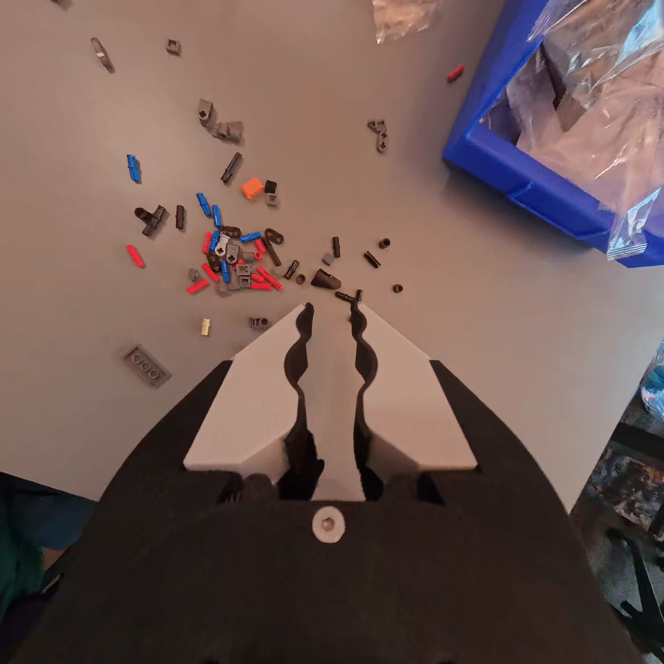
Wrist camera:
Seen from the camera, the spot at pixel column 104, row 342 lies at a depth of 0.20 m.
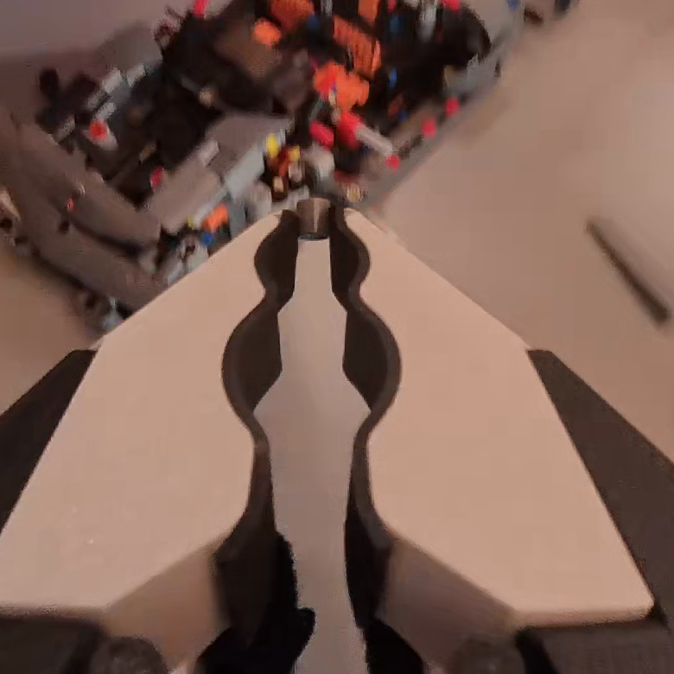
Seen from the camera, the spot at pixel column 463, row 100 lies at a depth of 0.29 m.
